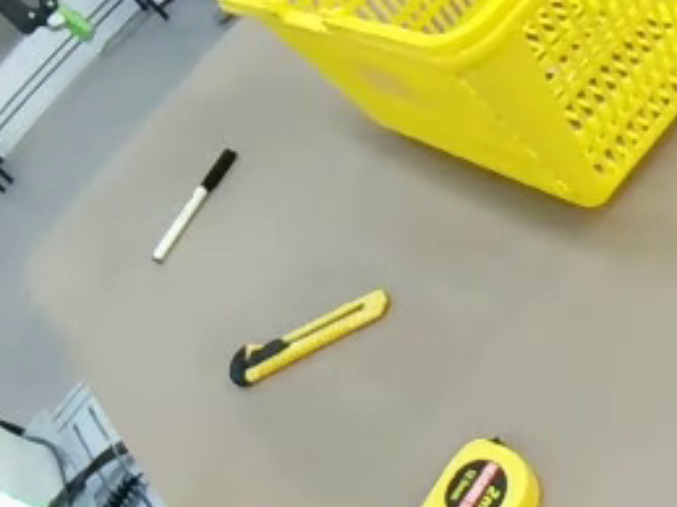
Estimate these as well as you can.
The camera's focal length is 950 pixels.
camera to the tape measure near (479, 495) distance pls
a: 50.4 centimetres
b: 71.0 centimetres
a
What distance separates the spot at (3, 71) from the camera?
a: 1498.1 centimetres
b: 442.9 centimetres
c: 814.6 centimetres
b
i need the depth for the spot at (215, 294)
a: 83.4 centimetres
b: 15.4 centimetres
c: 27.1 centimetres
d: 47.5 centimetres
a
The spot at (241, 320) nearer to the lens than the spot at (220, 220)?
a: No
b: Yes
b
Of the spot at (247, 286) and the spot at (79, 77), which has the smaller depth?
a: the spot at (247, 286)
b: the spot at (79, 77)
a
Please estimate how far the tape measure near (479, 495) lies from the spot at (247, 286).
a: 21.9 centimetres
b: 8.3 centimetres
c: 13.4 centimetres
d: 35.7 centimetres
d
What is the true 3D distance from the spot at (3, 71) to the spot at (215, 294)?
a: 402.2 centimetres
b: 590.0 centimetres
a
